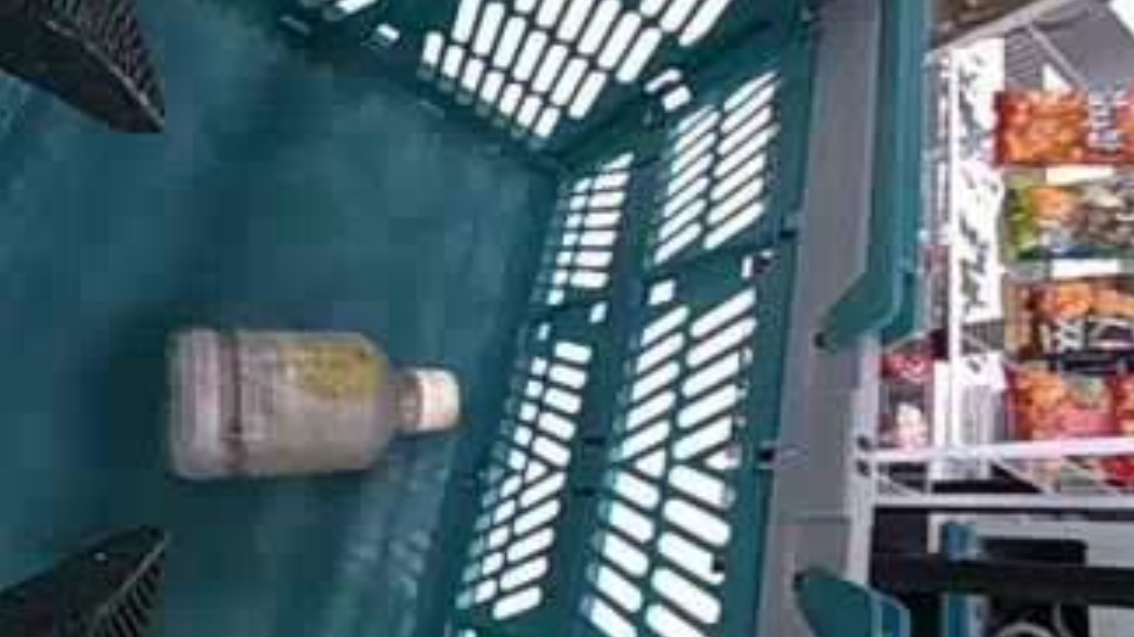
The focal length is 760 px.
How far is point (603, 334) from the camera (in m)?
0.380
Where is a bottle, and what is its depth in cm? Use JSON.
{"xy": [285, 407], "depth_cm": 34.0}
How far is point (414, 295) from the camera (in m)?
0.441
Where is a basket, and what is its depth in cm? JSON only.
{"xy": [292, 190], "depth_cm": 41.4}
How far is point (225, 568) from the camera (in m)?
0.361
